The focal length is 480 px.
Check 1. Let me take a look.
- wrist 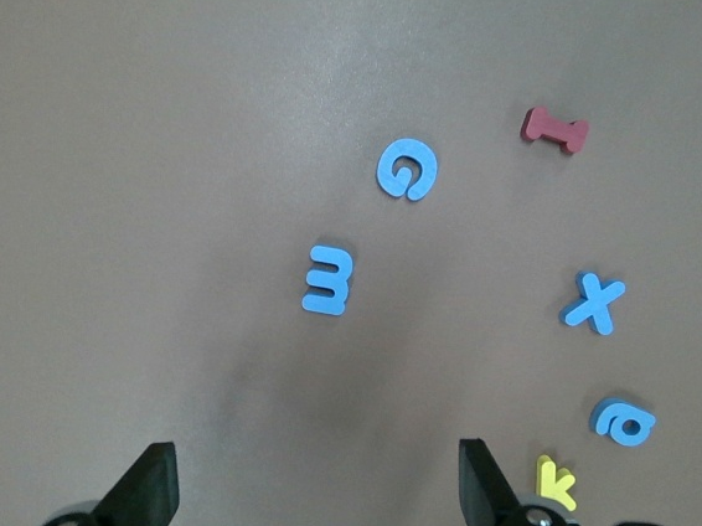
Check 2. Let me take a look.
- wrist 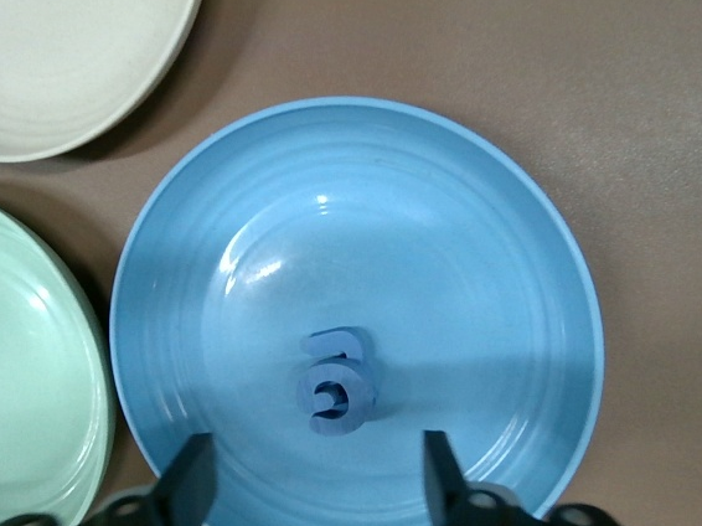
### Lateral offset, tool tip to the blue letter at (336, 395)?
6 mm right

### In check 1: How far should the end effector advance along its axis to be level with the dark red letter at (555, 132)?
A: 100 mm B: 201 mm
A

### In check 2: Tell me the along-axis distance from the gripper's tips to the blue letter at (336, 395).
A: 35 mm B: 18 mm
A

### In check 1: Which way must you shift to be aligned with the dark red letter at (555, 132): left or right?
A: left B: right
B

